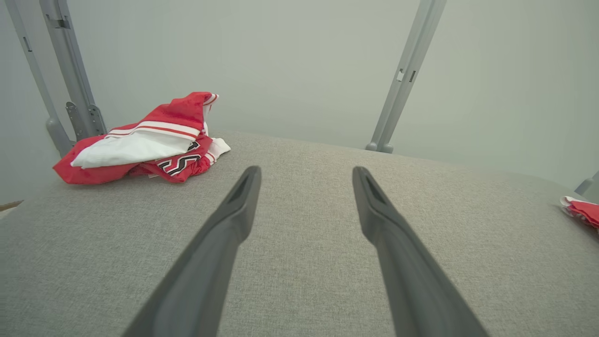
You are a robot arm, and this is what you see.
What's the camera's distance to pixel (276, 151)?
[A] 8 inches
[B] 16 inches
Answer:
B
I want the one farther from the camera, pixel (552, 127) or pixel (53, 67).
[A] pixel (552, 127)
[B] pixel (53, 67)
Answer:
A
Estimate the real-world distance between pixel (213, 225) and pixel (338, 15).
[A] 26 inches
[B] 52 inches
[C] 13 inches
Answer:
A
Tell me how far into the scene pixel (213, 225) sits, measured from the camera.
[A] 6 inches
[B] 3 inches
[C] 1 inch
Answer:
B
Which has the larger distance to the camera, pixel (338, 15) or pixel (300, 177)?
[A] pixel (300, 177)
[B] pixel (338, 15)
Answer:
B
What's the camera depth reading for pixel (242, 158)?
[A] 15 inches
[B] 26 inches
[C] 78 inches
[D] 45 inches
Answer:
A
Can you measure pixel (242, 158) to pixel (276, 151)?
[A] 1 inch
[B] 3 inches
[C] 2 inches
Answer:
B
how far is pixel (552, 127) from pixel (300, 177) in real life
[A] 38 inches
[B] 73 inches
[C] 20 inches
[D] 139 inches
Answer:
A
